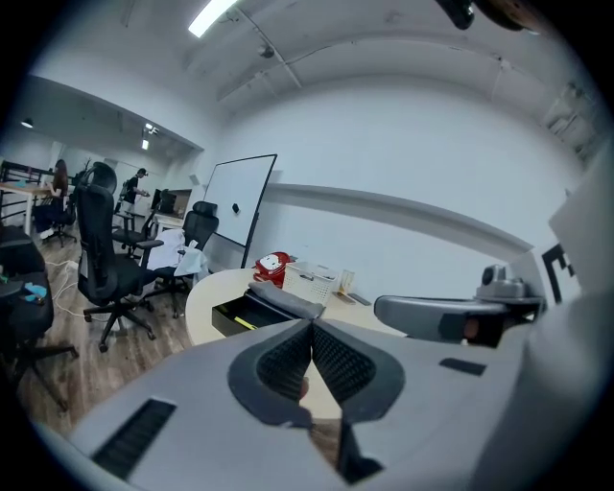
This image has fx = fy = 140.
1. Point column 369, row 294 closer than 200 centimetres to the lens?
Yes
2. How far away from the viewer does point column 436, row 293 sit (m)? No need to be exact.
Approx. 0.78 metres
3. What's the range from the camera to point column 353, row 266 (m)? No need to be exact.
Approx. 1.06 metres
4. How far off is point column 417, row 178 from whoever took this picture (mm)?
Approx. 783 millimetres
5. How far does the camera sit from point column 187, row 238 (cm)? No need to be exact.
Approx. 134 centimetres
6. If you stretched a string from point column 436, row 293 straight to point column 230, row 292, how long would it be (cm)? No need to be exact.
Approx. 123 centimetres
